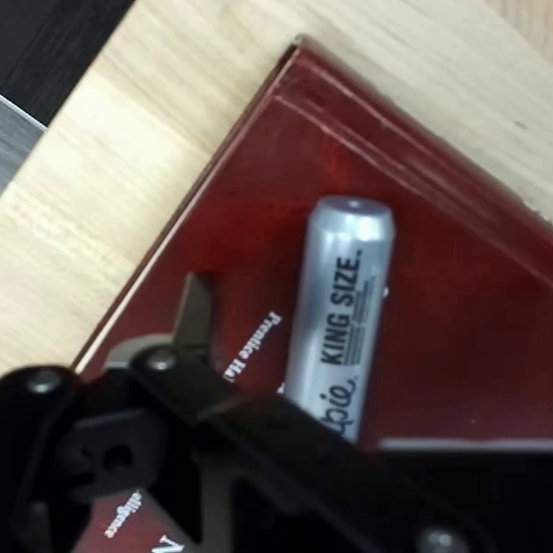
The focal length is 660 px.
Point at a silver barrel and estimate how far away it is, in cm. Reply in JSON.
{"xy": [352, 225], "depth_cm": 15.0}
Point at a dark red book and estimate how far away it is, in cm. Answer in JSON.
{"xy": [480, 377], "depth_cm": 18.4}
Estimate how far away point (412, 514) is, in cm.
7.3
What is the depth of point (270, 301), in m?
0.175
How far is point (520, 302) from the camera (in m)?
0.177
